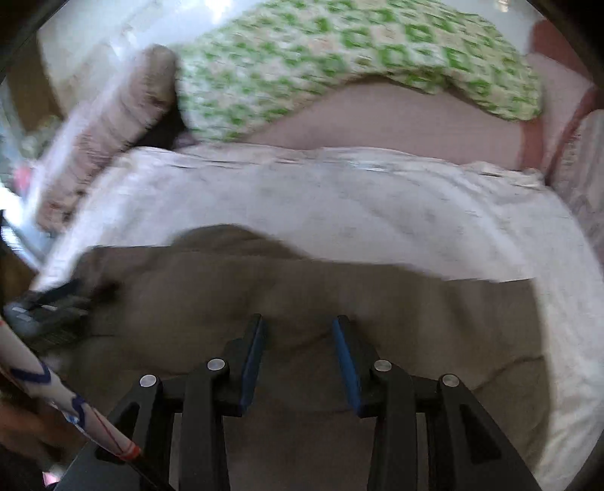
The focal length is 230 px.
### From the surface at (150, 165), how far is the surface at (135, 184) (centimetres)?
6.3 centimetres.

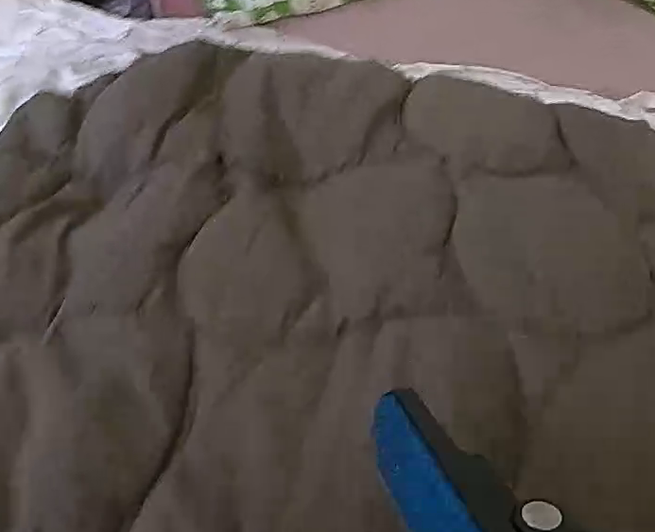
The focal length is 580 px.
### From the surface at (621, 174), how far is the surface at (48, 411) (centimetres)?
28.2 centimetres.

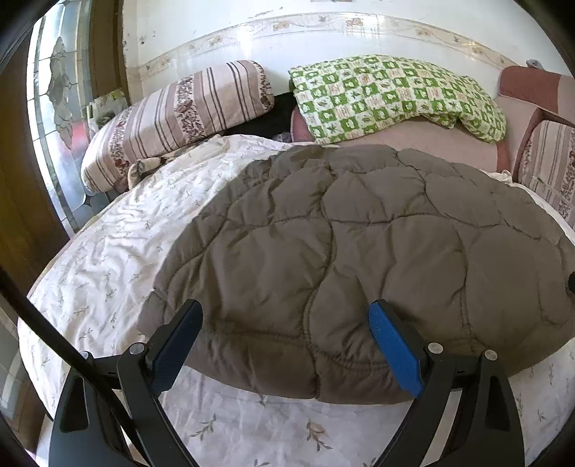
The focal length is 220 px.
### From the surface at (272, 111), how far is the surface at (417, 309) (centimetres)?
73.4 centimetres.

